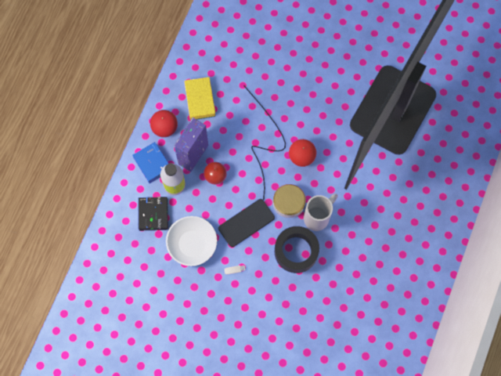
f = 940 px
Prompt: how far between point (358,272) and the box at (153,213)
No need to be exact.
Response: 0.6 m

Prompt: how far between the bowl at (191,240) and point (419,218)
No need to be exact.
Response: 0.6 m

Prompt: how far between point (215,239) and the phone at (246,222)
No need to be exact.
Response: 0.1 m

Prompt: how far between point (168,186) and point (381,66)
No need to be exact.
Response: 0.7 m

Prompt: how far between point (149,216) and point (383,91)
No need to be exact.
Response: 0.7 m

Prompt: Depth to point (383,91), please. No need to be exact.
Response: 2.5 m

